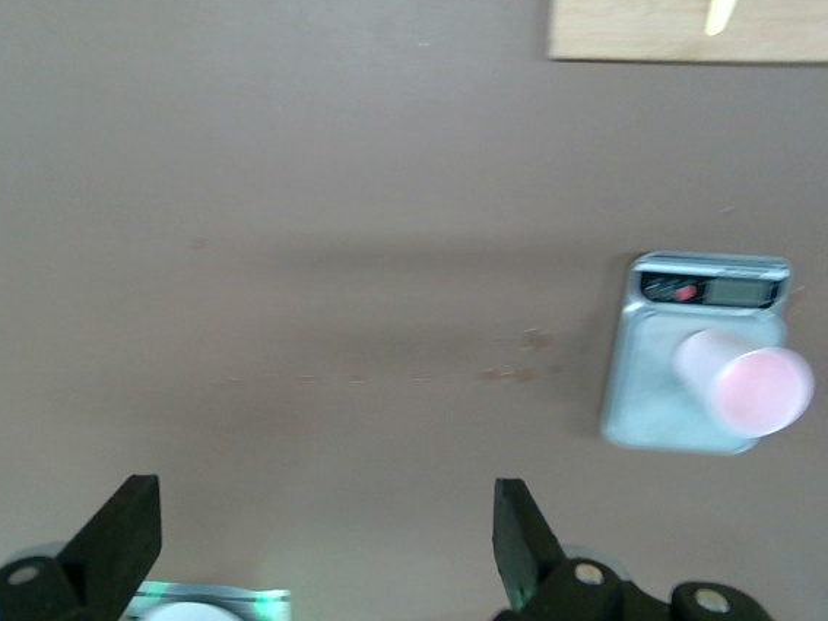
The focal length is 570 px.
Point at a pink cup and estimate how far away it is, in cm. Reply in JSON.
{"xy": [755, 387], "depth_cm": 44.1}
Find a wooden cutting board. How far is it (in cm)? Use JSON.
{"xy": [625, 3], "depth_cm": 48.5}
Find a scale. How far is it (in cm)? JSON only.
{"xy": [684, 295], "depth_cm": 53.5}
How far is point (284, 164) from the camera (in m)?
0.539
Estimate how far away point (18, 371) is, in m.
0.606
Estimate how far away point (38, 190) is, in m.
0.553
